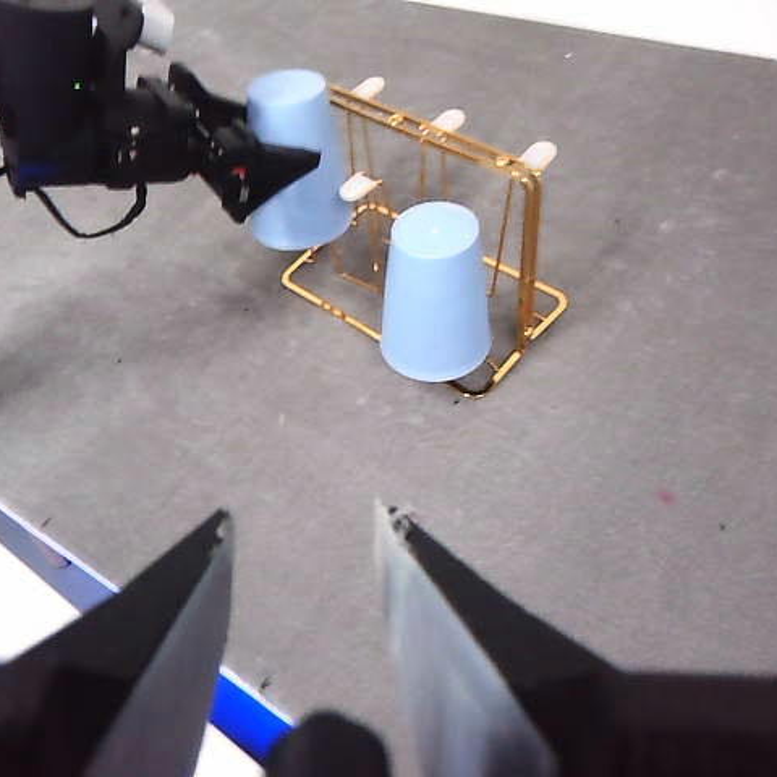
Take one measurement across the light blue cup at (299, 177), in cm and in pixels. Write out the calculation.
True size ≈ 12.1 cm
Endpoints: (298, 70), (300, 248)
Size in the image = √((300 - 298)² + (248 - 70)²) = 178 px
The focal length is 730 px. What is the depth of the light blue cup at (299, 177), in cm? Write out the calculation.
Distance from the camera = focal length × true size / size in the image = 730 × 12.1 / 178 = 49.6 cm
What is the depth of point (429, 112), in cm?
77.9
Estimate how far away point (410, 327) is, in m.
0.487
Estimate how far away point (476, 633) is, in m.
0.088
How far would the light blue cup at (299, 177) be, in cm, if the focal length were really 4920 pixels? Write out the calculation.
Distance from the camera = focal length × true size / size in the image = 4920 × 12.1 / 178 = 334.4 cm
